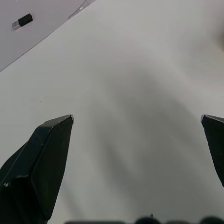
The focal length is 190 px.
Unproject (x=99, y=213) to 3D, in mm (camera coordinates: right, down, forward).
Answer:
(-11, 93, 175)

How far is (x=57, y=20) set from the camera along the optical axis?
0.300m

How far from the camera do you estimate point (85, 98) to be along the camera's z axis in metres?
0.228

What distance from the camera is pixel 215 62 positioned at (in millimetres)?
190

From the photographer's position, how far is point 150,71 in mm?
213

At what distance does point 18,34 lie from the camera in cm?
31.8

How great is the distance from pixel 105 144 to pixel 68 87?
90 mm

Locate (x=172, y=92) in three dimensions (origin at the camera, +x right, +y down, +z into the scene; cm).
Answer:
(6.2, -2.0, 19.4)

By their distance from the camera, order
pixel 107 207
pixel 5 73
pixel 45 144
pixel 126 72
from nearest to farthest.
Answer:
pixel 45 144 < pixel 107 207 < pixel 126 72 < pixel 5 73

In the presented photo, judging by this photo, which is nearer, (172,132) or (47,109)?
(172,132)

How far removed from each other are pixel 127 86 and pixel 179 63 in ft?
0.198

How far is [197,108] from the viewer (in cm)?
17.8

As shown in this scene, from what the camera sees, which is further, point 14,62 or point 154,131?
point 14,62

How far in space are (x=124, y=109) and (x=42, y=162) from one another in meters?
0.146

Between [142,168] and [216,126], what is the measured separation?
103 millimetres

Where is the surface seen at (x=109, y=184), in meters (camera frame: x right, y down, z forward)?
(-0.002, 0.069, 0.182)

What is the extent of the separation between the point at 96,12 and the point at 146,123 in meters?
0.185

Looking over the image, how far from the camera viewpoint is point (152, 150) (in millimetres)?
180

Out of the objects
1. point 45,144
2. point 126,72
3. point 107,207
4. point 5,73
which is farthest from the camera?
point 5,73

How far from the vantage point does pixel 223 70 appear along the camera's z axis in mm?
185

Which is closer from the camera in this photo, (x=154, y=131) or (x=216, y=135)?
(x=216, y=135)

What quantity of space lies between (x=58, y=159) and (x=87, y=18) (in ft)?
0.827

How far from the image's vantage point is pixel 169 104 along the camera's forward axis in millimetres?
190
